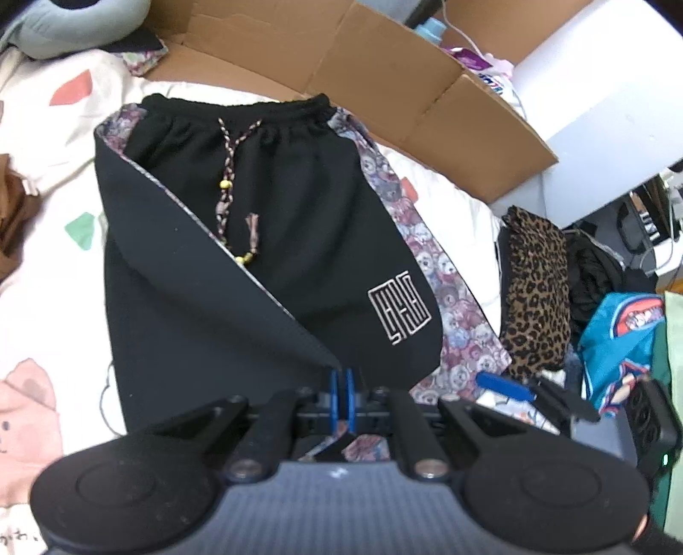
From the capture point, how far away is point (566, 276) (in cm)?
52.7

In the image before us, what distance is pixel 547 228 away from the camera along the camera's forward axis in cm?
53.1

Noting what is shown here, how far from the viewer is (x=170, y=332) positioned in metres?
0.246

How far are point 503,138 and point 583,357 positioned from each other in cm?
48.8

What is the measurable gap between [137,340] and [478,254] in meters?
0.514

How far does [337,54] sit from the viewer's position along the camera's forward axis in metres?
0.448

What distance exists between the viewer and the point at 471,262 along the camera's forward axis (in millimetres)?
494

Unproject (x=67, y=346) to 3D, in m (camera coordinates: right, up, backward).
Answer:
(-0.256, -0.040, -0.215)

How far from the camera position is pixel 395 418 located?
0.083 metres

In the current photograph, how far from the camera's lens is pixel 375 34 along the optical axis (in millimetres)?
393

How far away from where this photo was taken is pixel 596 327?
1.646ft

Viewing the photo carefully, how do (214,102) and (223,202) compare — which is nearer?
(223,202)

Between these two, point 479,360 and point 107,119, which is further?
point 479,360

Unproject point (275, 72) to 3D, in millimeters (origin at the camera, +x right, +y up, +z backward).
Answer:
(-126, 468, -507)

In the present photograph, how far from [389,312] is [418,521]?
0.343 metres

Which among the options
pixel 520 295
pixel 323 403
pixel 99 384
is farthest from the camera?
pixel 520 295

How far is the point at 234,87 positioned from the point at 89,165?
29.5cm
